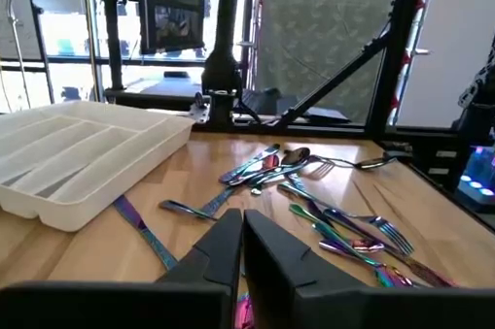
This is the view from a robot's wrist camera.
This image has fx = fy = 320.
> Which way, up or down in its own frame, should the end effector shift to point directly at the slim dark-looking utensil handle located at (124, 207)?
Down
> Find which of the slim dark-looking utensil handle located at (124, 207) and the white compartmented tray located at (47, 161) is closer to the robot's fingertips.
The slim dark-looking utensil handle
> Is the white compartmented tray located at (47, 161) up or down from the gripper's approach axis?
Down
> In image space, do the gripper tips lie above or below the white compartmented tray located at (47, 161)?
Below
